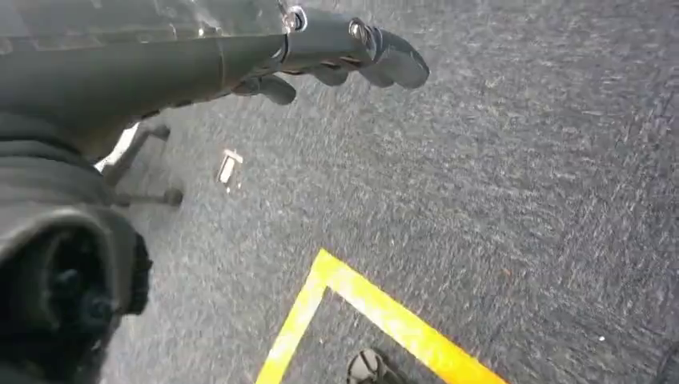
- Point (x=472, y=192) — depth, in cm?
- About 62 centimetres from the camera.
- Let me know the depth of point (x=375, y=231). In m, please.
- Maybe 0.73 metres.
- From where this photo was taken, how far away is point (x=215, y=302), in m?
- That's 1.02 metres.
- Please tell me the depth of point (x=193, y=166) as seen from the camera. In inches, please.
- Depth: 51 inches.
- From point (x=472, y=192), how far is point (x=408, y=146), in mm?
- 175 millimetres
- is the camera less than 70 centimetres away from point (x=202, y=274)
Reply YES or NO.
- NO
